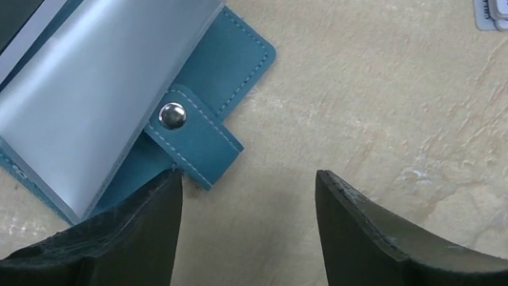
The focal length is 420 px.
Would the card holder at (225, 56) be too far away for the gripper fingertips to reach if they can move at most 100 mm in a straight line?
Answer: No
Is it necessary for the snap stud at (172, 116) to move right to become aligned with the motionless gripper?
Answer: Yes
Hey, if I nudge the gripper 30 mm forward, are the fingertips going to end up past the snap stud at (172, 116)?
Answer: Yes
